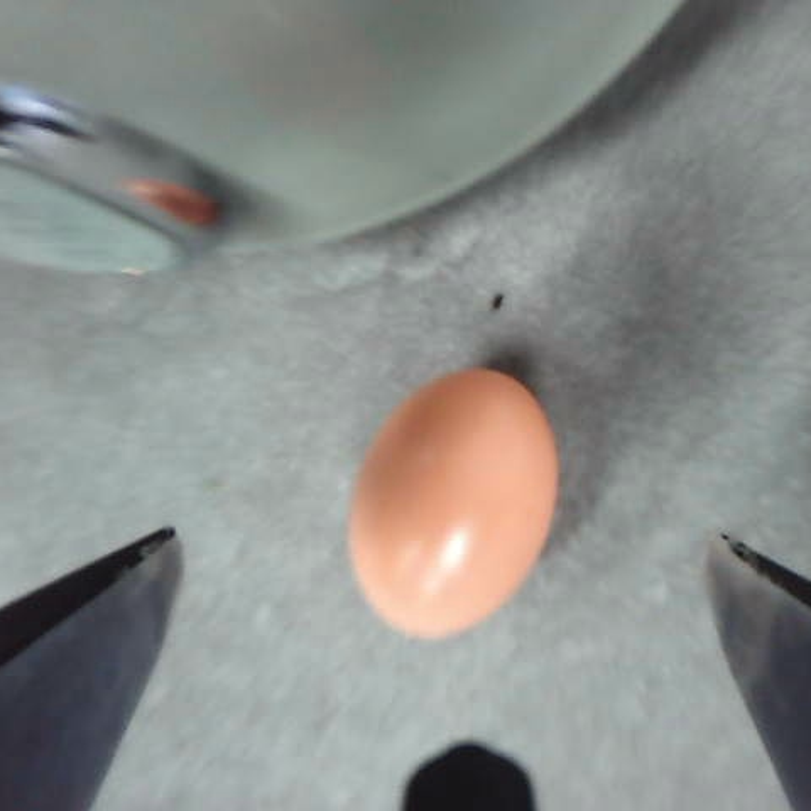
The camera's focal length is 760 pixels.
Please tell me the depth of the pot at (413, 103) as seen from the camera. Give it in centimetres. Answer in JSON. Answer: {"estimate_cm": 10.9}
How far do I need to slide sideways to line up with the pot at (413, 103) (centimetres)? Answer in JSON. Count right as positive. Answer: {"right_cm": -0.6}
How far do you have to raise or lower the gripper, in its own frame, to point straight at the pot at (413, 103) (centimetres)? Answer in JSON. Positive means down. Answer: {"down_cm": -7.3}
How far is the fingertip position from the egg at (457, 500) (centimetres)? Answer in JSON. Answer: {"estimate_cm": 1.6}
